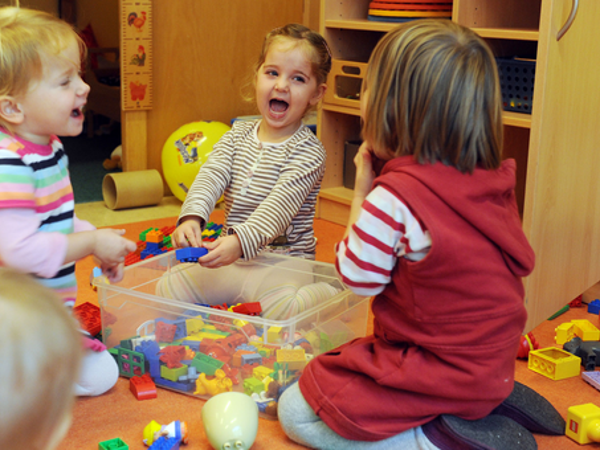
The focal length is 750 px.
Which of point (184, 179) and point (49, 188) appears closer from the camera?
point (49, 188)

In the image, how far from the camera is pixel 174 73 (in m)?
2.60

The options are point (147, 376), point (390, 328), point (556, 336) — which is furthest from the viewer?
point (556, 336)

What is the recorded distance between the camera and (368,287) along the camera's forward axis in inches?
41.5

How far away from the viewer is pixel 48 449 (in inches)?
24.6

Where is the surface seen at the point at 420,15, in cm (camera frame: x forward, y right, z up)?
(207, 33, 58)

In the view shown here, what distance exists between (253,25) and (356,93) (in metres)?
0.65

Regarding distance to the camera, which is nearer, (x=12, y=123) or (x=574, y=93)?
(x=12, y=123)

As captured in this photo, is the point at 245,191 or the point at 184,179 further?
the point at 184,179

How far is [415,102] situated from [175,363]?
24.4 inches

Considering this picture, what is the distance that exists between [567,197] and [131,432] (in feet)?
3.24

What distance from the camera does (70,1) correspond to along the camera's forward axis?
3.96m

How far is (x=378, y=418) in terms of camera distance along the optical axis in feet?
3.47

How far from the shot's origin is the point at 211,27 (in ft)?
8.71

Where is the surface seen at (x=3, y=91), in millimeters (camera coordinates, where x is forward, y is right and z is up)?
(1104, -448, 201)

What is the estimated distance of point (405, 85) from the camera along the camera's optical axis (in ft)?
3.34

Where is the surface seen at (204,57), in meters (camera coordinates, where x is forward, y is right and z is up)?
(2.67, -0.34, 0.60)

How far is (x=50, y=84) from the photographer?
1135 mm

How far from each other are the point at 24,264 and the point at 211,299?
521mm

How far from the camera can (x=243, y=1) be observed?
2.71 m

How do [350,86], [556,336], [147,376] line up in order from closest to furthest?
[147,376]
[556,336]
[350,86]

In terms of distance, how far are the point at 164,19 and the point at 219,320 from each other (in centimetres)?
154

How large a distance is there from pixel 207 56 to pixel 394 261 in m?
1.82
